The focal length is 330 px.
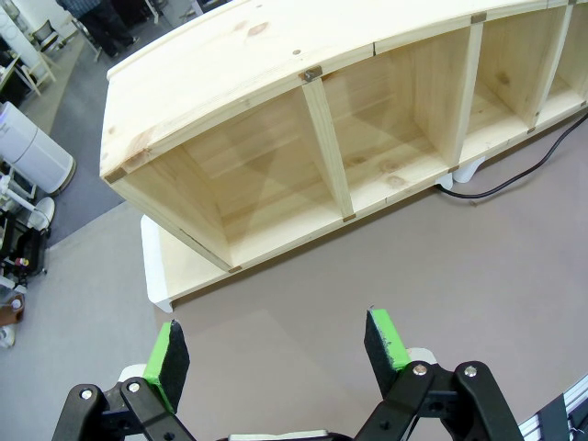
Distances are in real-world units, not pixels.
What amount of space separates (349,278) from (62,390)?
207.1cm

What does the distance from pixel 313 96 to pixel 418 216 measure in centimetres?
32.5

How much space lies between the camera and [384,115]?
53.9 cm

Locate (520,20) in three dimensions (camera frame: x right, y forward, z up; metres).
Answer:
(0.350, 0.340, 0.310)

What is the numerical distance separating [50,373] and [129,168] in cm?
220.1

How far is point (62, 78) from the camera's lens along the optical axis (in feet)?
11.439

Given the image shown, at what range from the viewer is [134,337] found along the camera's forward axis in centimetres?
159.1

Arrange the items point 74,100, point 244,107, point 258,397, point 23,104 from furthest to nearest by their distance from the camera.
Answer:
point 23,104 > point 74,100 > point 258,397 > point 244,107

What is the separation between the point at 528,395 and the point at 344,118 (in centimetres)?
54.5

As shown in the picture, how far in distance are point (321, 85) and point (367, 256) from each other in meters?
0.315

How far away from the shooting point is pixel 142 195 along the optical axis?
1.036ft

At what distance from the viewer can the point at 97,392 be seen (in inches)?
3.26

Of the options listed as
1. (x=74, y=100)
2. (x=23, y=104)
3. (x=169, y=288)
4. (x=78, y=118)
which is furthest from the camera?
(x=23, y=104)

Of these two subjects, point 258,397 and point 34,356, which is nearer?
point 258,397

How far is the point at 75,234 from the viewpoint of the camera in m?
2.051

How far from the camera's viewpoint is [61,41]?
13.035 feet

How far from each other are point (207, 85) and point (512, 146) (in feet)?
1.831

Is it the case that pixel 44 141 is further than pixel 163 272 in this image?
Yes

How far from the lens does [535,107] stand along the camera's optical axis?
0.415 meters

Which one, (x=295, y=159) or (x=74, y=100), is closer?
(x=295, y=159)

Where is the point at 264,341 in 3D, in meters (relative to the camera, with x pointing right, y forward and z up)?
(-0.036, 0.507, -0.180)

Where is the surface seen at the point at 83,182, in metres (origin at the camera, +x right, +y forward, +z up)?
(-1.595, 2.260, 0.354)

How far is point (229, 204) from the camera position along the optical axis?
21.87 inches
